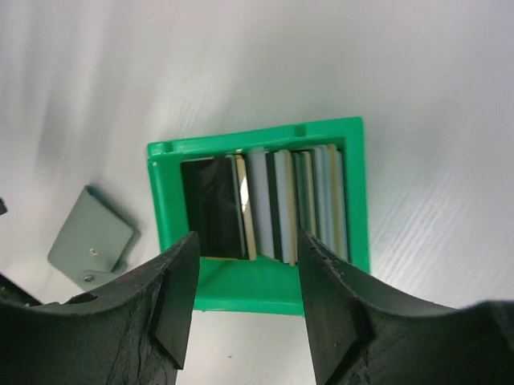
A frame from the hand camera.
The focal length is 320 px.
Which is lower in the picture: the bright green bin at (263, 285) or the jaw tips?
the bright green bin at (263, 285)
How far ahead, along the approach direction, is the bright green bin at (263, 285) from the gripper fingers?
0.018 meters
